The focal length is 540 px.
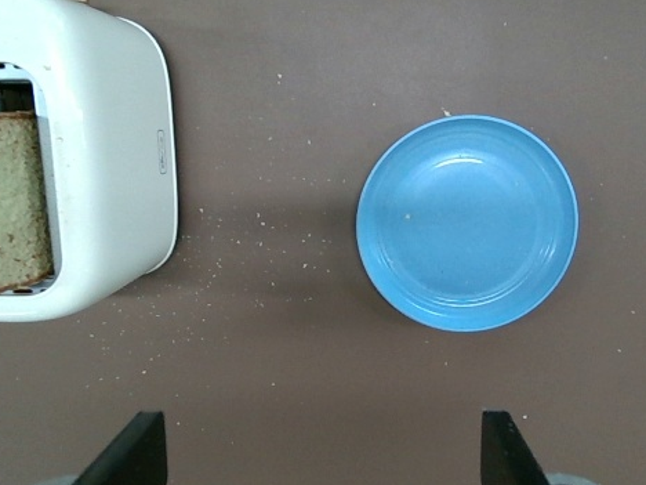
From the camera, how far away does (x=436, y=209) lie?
49.1cm

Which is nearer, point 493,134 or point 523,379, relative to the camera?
point 493,134

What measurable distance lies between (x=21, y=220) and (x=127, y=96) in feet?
0.382

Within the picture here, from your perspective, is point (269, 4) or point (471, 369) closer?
point (269, 4)

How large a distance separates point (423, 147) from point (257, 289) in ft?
0.685

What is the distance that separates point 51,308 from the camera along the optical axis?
1.225ft

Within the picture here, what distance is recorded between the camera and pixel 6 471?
1.956 ft

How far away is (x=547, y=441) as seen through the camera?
1.772 ft

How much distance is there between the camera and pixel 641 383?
0.518 metres

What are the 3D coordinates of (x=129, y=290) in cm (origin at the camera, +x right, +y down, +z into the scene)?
(-18.9, 4.7, 53.9)

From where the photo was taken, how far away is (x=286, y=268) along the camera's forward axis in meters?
0.522

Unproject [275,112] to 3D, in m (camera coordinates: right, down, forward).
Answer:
(-0.043, -0.119, 0.490)

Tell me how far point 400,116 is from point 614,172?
0.206m

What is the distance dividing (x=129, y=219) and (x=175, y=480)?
0.322 m

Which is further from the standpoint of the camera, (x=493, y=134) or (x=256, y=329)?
(x=256, y=329)

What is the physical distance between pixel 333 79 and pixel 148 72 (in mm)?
157

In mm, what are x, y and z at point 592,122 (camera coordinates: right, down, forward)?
(247, -110, 467)

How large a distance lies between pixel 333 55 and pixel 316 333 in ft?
0.867

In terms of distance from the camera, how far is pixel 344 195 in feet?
1.646

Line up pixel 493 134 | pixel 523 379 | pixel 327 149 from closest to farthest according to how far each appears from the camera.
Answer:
1. pixel 493 134
2. pixel 327 149
3. pixel 523 379

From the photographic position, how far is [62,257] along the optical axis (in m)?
0.364

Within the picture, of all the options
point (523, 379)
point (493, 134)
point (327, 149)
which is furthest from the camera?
point (523, 379)

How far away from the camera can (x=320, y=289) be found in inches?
20.61
